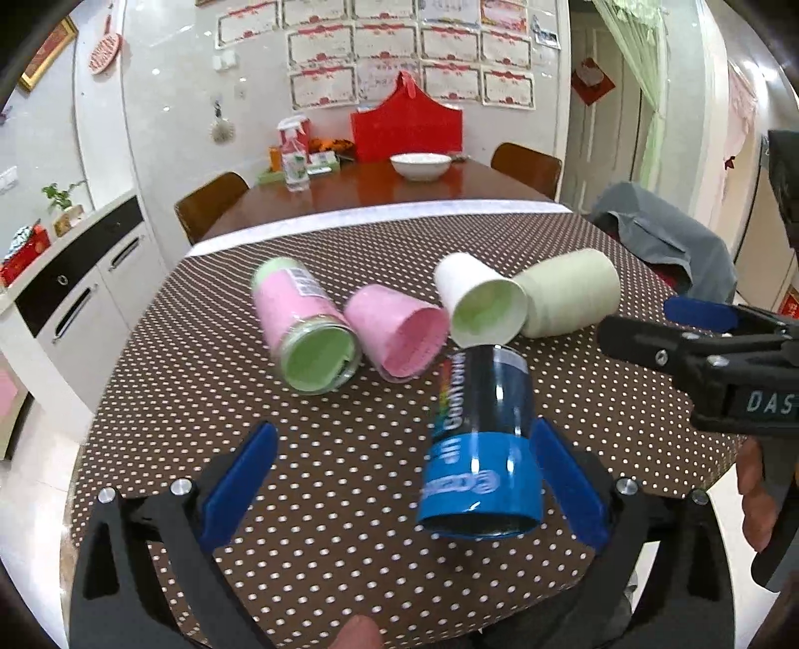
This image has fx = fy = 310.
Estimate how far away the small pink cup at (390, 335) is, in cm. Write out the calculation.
Actual size ≈ 6.2 cm
Edges: (378, 370), (406, 295)
Size in the image = sqrt((406 - 378)^2 + (370 - 295)^2) = 80 px
Distance from the camera = focal length * actual size / size in the image = 310 * 6.2 / 80 = 24.0 cm
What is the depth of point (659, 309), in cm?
31.5
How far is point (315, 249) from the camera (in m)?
0.45
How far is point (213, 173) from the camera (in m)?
1.05
